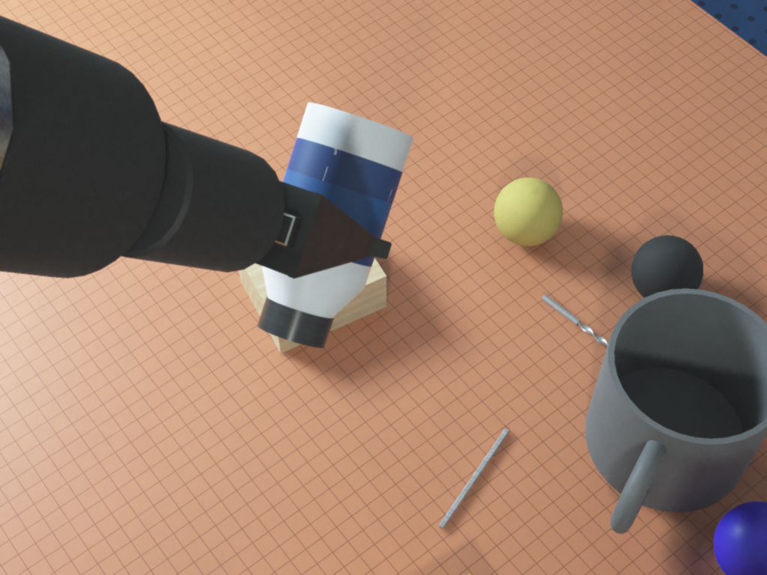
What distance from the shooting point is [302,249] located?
0.382m

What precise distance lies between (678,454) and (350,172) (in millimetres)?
210

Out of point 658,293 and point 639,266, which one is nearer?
point 658,293

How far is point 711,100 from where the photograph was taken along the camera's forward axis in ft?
2.486

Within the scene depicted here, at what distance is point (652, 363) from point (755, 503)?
0.334 feet

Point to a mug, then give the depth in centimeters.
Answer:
(685,390), 63.3 centimeters

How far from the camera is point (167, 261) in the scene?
13.73 inches

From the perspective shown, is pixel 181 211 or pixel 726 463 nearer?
pixel 181 211

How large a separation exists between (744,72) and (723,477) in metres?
0.317

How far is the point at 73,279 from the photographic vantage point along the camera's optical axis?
0.679m

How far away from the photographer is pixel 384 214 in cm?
48.3

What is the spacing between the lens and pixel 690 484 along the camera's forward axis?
57.0 cm

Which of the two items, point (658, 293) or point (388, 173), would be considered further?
point (658, 293)

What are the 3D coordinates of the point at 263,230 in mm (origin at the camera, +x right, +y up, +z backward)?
(-38, 18, -368)

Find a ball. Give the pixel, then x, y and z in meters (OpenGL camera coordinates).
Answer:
(528, 212), at (0.082, 0.042, -0.662)

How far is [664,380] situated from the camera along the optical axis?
0.637 m

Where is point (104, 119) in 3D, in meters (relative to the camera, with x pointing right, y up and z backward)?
(-0.072, 0.043, -0.303)

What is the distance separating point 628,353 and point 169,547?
256 millimetres

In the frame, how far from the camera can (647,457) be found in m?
0.540
